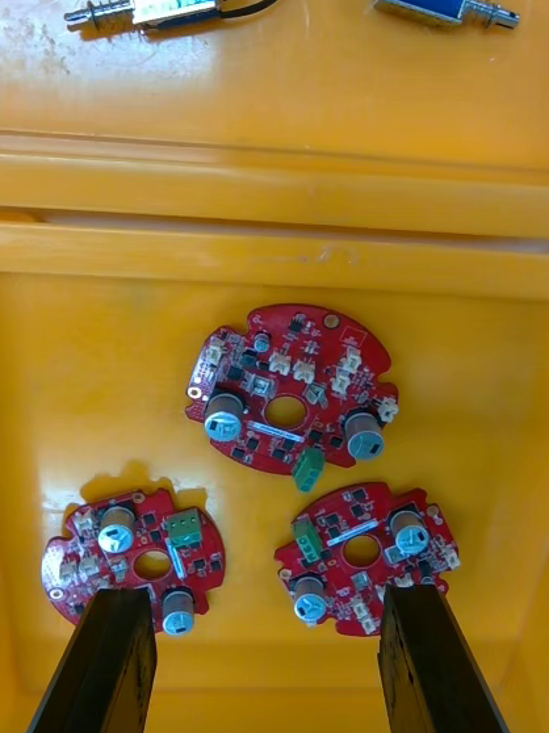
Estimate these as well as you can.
From the camera, pixel 436,537 is more distant than pixel 381,283 by 10.8 centimetres.
Looking at pixel 191,731 and pixel 38,208, the camera sits closer to pixel 38,208.
Seen from the camera, pixel 188,710 lies at a depth of 31.3 centimetres.
Pixel 323,430 appears at a camera distance of 24.3 centimetres.
From where the picture was taken, pixel 180,503 is about 26.3 centimetres away.
The distance of pixel 191,731 from pixel 180,503 is about 15.3 centimetres.
The estimated distance from pixel 38,208 to pixel 381,283 is 10.3 centimetres.
